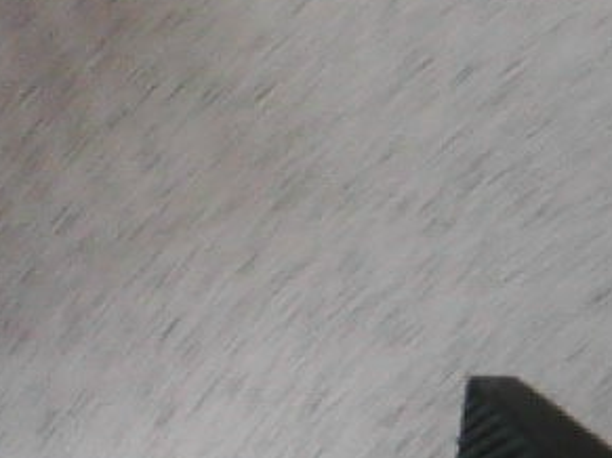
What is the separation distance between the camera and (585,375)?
332 mm

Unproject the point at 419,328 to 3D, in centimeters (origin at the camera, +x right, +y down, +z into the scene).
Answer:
(3.6, 3.2, 33.7)

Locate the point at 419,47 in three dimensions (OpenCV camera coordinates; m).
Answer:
(0.040, -0.065, 0.369)

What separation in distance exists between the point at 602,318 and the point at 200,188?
0.137 meters

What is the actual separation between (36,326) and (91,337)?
19 millimetres

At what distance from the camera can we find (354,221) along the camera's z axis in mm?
348

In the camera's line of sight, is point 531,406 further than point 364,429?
No

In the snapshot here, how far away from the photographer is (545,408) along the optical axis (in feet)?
0.344

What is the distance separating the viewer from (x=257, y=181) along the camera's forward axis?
353 mm

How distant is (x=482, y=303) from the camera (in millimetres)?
339

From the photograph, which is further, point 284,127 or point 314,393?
point 284,127

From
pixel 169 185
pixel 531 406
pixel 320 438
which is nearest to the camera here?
pixel 531 406

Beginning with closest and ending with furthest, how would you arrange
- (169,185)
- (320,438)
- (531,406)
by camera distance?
(531,406) < (320,438) < (169,185)

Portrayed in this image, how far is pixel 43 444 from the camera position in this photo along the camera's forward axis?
0.325 meters

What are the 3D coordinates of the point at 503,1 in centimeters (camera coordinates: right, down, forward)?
(7.0, -8.2, 37.4)

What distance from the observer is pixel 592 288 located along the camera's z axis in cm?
34.0

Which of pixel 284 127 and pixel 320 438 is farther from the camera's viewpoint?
pixel 284 127

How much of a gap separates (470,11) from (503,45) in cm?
1.8

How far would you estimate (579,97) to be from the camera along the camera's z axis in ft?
1.185

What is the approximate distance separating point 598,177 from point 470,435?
25.3 cm

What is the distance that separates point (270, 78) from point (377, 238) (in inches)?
2.76

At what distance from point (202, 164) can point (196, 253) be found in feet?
0.105

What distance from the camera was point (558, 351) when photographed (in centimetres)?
33.4
